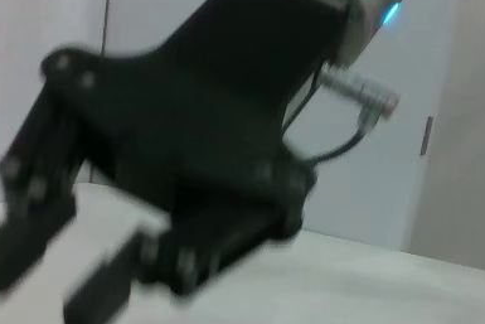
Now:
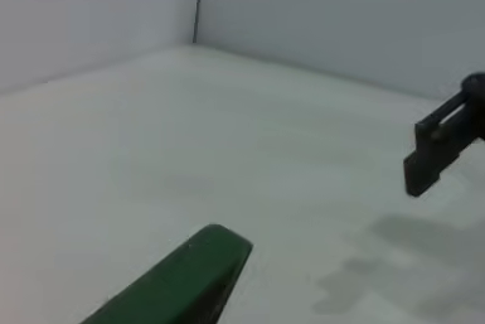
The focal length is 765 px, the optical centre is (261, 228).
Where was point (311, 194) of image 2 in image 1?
[176, 316]
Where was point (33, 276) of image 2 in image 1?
out of view
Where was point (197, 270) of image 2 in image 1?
out of view
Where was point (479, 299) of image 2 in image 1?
out of view
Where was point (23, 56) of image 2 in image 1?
out of view
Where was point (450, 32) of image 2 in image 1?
[318, 172]
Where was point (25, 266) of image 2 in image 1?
out of view
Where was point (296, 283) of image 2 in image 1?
out of view
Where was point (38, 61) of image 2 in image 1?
out of view
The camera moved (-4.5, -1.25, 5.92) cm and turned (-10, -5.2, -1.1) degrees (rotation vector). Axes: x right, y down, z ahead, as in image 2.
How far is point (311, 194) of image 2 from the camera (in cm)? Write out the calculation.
Same point in image 1: (176, 316)
Lens distortion: small
With the camera's turn undone = (176, 316) rotated by (10, 5.2, 1.1) degrees = (246, 181)
Shift in x = 246 - 311 = -65 px
Pixels from centre = 246 - 261 = -15 px
Depth = (focal length × move right - pixels from centre × move ahead) / shift = (765 × (-4.5) - (-15) × 5.92) / (-65) = (-3442.5 - (-88.8)) / (-65) = -3353.7 / (-65) = 51.6 cm
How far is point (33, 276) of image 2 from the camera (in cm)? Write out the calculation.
Same point in image 1: out of view, so can't triangulate
Depth by eye ≈ 36.0 cm
